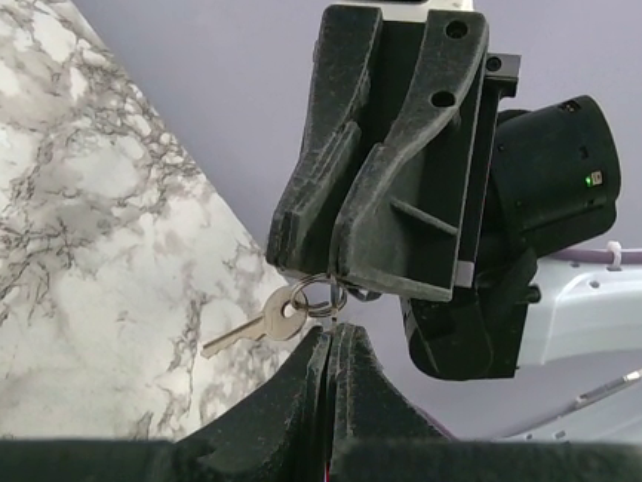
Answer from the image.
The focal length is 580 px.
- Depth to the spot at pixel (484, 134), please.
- Estimated at 22.0 cm.
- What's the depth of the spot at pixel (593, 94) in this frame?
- The depth is 57.4 cm.
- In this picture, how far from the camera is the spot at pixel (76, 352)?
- Maybe 34.5 cm.
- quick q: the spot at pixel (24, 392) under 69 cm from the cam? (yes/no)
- Yes
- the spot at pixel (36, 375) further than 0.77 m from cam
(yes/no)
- No
